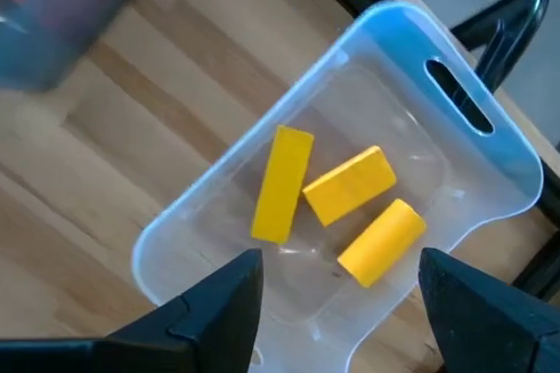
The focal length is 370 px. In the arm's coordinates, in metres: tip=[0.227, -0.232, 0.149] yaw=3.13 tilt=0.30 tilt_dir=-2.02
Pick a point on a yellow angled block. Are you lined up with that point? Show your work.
Yellow angled block: at (292, 147)
Going straight down, the gripper lands at: (296, 206)
Gap right in the image ≈ -0.004 m
Gap up in the image ≈ 0.041 m
Image right, in the arm's axes = (cos(yaw), sin(yaw)) = (cos(3.13), sin(3.13)) = (-1.000, 0.012)
Image up, in the arm's axes = (-sin(yaw), cos(yaw)) = (-0.012, -1.000)
Move = gap right · image right + gap up · image up = -0.004 · (-1.000, 0.012) + 0.041 · (-0.012, -1.000) = (0.004, -0.041) m
Goal = tip + move = (0.227, -0.232) + (0.004, -0.041) = (0.231, -0.273) m
Distance to move = √(0.004² + (-0.041)²) = 0.041 m
Lined up (within 0.02 m)? 0.041 ≥ 0.02, so no
